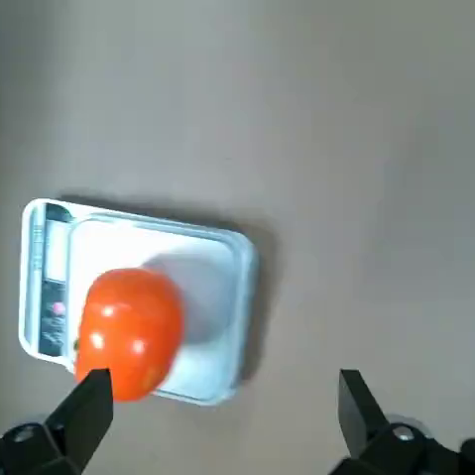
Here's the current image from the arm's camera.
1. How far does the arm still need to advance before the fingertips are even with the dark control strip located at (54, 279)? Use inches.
About 6.8 in
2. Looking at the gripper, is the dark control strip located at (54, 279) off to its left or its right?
Left
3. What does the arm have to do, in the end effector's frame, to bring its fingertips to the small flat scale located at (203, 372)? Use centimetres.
2.8 cm to the left, 7.0 cm down, 14.5 cm forward
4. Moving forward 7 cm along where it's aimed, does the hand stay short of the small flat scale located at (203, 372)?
Yes
